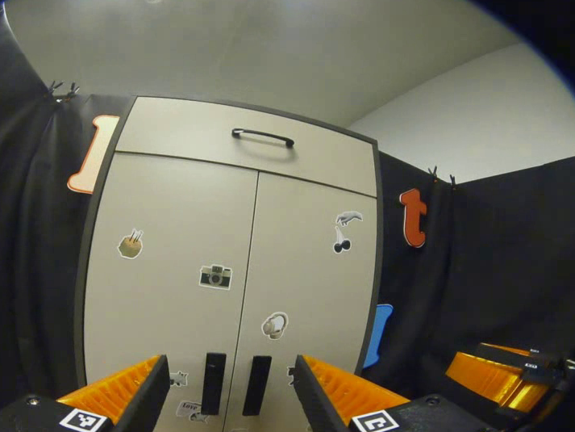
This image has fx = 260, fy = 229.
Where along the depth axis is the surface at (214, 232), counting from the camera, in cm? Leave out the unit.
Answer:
37.3
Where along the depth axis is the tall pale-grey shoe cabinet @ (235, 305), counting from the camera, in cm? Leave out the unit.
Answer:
35.8
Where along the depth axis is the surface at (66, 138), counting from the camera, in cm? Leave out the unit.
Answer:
57.7
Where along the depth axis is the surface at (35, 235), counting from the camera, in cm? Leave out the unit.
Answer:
45.5
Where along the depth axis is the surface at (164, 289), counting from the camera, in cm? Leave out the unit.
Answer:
32.4
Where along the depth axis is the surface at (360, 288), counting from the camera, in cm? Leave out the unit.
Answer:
44.8
